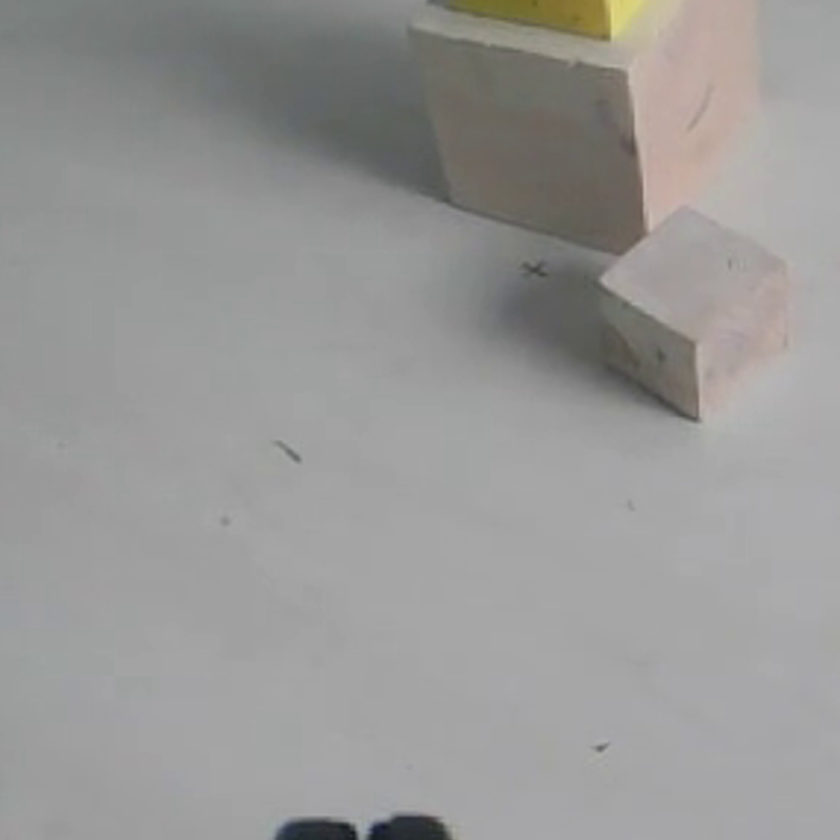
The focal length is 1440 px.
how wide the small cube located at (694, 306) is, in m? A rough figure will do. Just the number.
0.06
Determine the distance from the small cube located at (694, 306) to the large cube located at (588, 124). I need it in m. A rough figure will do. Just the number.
0.07
